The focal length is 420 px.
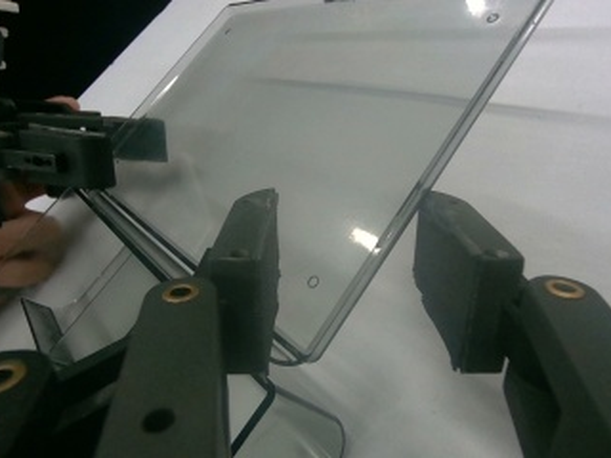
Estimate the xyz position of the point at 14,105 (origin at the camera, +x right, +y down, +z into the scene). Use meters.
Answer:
(-0.166, -0.070, 0.241)

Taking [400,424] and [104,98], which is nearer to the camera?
[400,424]

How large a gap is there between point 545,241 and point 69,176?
18.6 cm

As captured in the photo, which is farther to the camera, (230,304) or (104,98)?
(104,98)

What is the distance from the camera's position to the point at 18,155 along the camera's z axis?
0.181m

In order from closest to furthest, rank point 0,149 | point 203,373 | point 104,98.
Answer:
point 203,373, point 0,149, point 104,98

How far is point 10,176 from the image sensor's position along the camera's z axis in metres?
0.187

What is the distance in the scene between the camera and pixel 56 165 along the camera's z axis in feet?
0.586

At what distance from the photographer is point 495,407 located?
0.104 meters

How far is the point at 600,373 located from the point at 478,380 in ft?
0.203

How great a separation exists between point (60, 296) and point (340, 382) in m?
0.174

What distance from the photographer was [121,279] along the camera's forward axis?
223mm

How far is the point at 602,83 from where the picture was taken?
14.1 cm

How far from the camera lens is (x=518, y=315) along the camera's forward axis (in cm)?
7.0

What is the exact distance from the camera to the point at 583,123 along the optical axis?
136 mm

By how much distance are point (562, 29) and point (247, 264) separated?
6.66 inches

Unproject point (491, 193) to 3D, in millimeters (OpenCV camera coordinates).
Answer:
(64, -12, 139)

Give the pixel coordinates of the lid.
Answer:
(363, 144)
